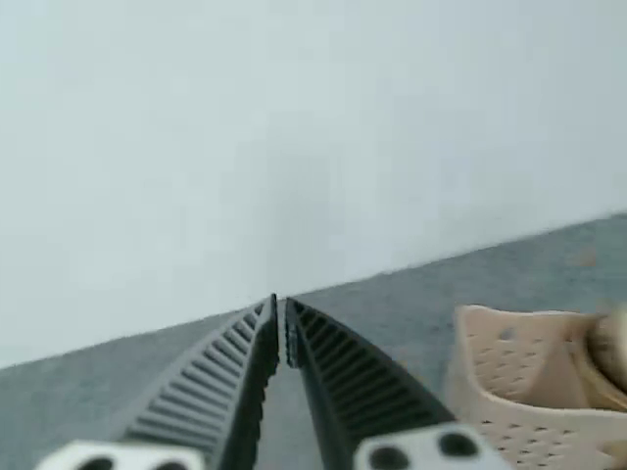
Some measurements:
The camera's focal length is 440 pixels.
Input: Which of the pale wall at x=294, y=148 and the point at x=80, y=113 is the camera farther from?
Output: The pale wall at x=294, y=148.
Input: Give the depth of the point at x=198, y=91 relative to the camera.
Output: 0.365 meters.
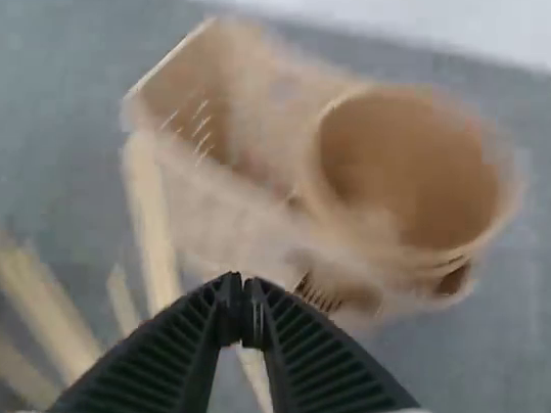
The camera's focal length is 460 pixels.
Input: Which of the basket at x=219, y=147 and the point at x=447, y=5 is the camera farther from?
Output: The point at x=447, y=5.
Input: Give the depth of the point at x=97, y=176 relative to the camera.
Output: 0.332 meters.
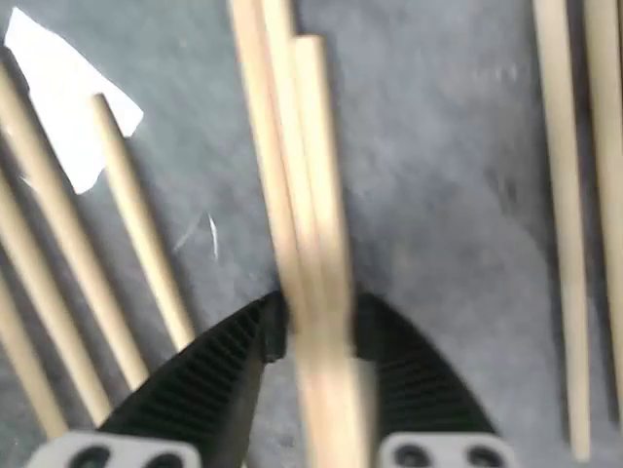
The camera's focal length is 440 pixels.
Input: Which of the point at x=449, y=319 and the white paper scrap at x=58, y=88 is the camera farther from?
Output: The point at x=449, y=319.
Input: Give the depth of the point at x=15, y=61 relative to the camera.
Output: 0.110 meters.
